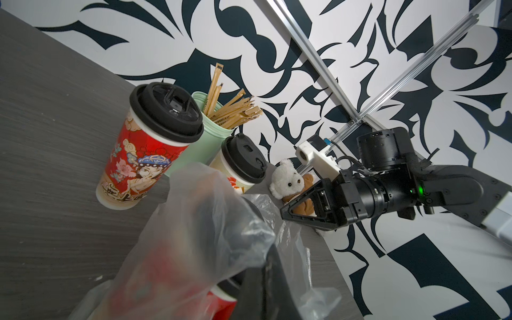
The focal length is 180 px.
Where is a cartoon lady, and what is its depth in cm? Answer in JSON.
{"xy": [152, 166], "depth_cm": 22.6}
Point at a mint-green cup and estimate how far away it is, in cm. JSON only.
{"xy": [201, 151], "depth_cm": 35.6}
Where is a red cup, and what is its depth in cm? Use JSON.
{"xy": [162, 127], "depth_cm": 19.4}
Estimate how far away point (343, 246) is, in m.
0.733
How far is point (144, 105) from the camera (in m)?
0.194
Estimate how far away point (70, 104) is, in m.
0.323
